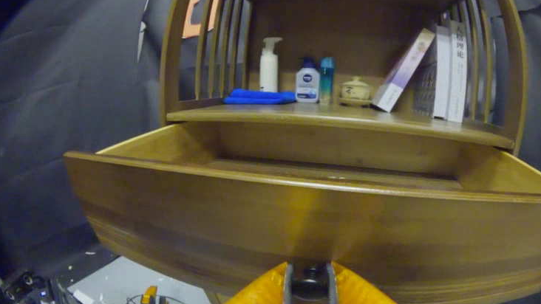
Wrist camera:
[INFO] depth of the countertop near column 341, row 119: 298 millimetres
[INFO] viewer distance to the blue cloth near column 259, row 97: 526 millimetres
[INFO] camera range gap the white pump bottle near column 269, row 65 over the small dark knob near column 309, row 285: 448 millimetres
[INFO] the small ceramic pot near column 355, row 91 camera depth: 520 millimetres
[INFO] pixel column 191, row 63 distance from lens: 998 millimetres
